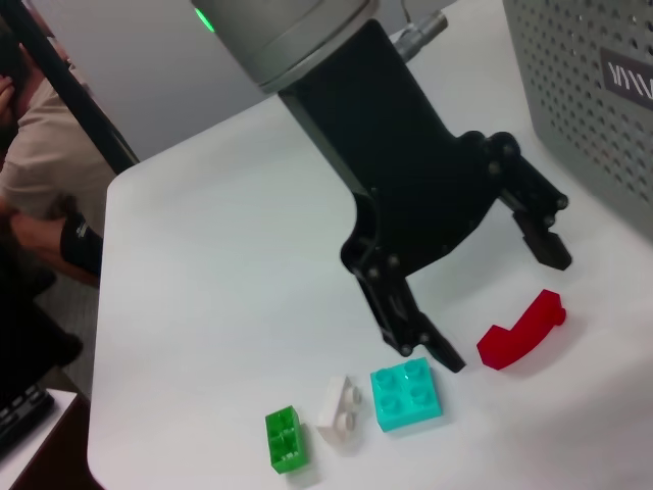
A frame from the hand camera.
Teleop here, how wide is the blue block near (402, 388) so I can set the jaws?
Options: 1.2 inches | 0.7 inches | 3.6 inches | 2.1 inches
1.2 inches
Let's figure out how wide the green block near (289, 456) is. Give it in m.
0.018 metres
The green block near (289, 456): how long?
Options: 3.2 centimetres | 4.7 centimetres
3.2 centimetres
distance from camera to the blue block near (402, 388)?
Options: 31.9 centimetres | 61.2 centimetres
31.9 centimetres
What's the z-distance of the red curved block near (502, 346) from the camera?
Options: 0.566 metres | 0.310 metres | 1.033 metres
0.310 metres
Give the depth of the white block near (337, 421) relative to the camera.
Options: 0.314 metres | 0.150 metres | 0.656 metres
0.314 metres
